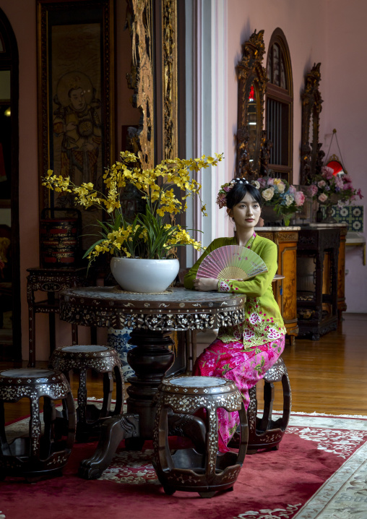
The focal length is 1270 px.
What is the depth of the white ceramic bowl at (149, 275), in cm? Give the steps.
Opposite edges: (110, 269), (178, 272)
Real size ≈ 29.7 cm
Apparent size = √((178 − 110)² + (272 − 269)²) = 68 px
Distance = focal length × real size / apparent size = 1270 × 29.7 / 68 = 554.7 cm
